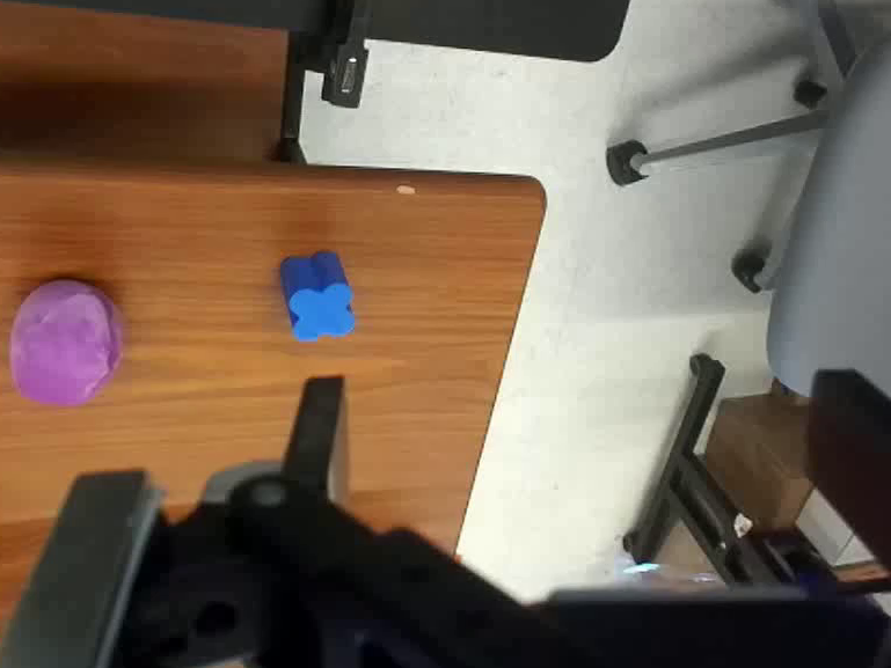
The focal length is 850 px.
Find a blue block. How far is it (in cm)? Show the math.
Pixel: (319, 296)
Edge pixels: (285, 302), (352, 289)
Size in the image = sqrt((352 - 285)^2 + (302 - 289)^2) = 68 px
True size ≈ 3.7 cm
Depth = focal length * true size / size in the image = 850 * 3.7 / 68 = 46.2 cm
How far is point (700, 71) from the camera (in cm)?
126.4
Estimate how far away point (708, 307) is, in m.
1.515
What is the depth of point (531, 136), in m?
1.252
